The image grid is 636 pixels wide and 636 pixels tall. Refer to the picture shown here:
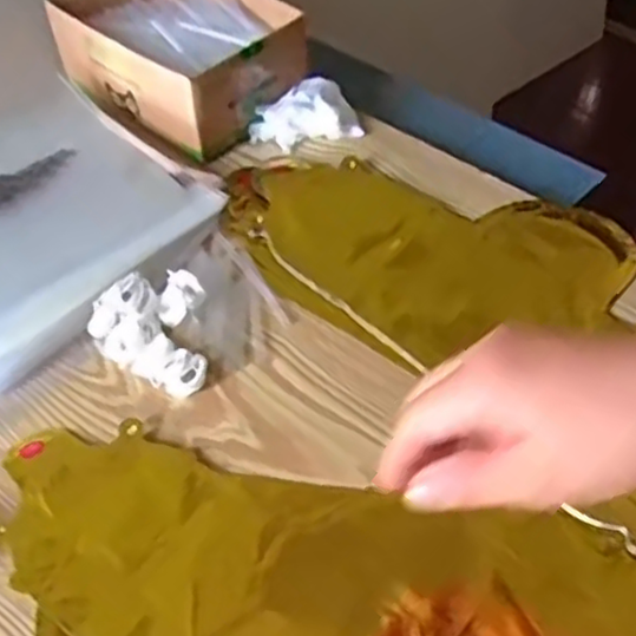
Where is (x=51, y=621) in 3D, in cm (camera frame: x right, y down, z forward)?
(-13.6, 15.4, 40.0)

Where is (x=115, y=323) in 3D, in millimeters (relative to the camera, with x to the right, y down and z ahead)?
(-133, 6, 543)

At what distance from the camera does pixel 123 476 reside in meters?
0.460

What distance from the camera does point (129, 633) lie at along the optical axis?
1.293 feet

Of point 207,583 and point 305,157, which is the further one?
point 305,157

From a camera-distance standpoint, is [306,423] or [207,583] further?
[306,423]

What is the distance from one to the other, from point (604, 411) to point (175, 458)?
0.268 metres

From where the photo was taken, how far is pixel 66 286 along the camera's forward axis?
554 millimetres

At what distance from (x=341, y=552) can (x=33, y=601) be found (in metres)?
0.163

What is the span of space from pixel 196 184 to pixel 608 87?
2084 millimetres

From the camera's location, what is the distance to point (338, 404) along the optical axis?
50.0cm

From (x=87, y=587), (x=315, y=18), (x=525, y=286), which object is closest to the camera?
(x=87, y=587)

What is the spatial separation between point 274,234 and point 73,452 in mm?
222

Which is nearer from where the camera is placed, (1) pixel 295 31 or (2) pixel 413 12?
(1) pixel 295 31

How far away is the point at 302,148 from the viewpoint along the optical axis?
2.238 ft

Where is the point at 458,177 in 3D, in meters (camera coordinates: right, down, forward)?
(0.107, -0.104, 0.644)

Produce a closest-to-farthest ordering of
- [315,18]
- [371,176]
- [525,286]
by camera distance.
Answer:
1. [525,286]
2. [371,176]
3. [315,18]

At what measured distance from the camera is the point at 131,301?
1.790 ft

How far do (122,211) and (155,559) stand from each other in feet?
0.907

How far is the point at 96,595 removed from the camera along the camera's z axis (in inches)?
16.10

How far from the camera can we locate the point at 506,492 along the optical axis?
30.0cm

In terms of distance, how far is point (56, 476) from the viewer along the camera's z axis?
0.459 meters

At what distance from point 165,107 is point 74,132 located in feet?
0.234
